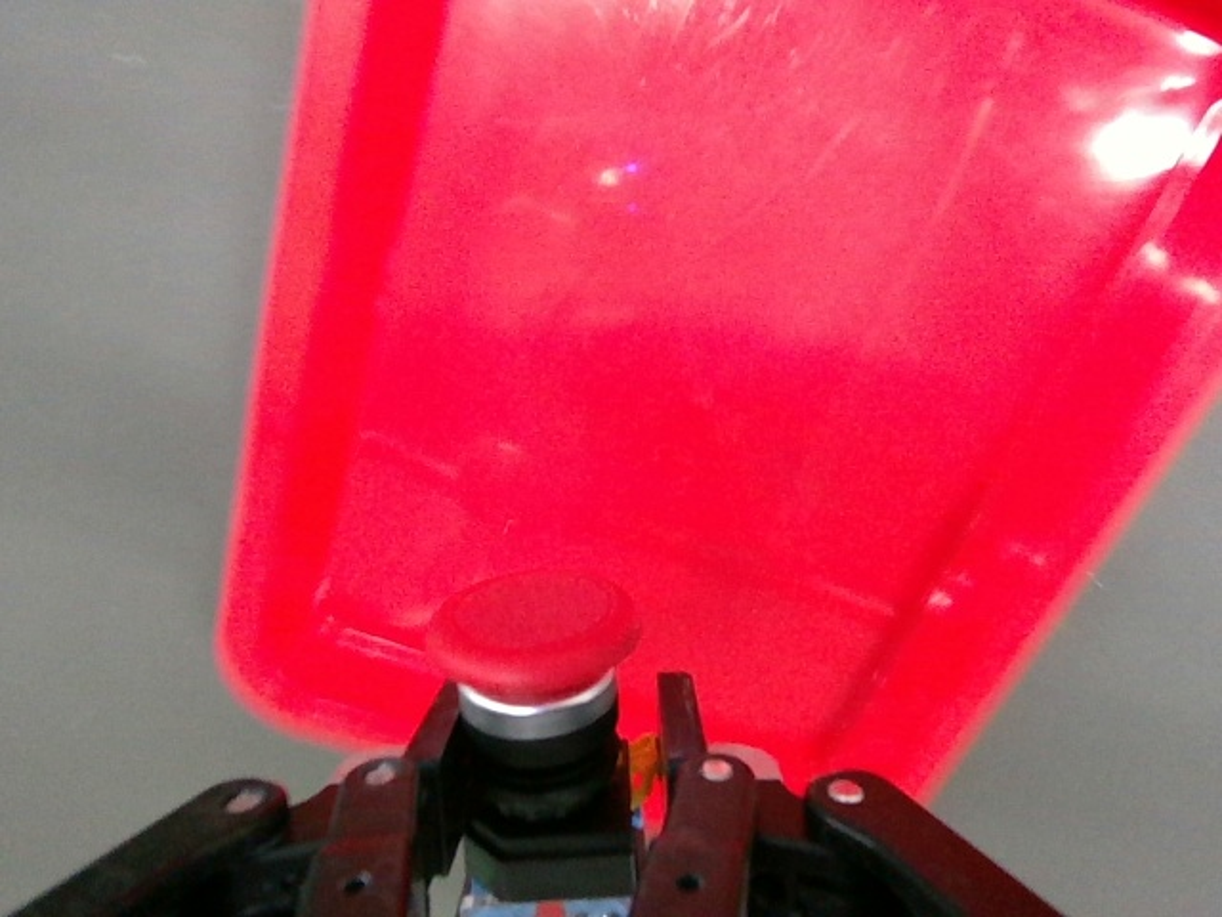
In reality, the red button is 1.4 in wide.
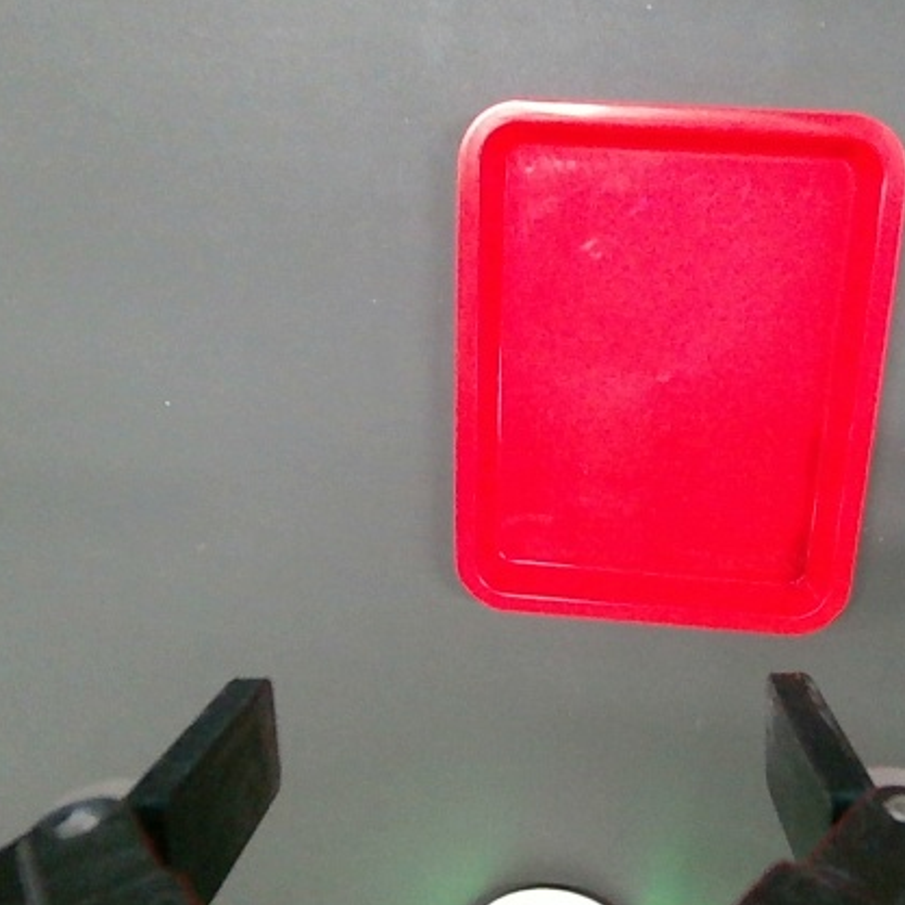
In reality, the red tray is 10.5 in wide.
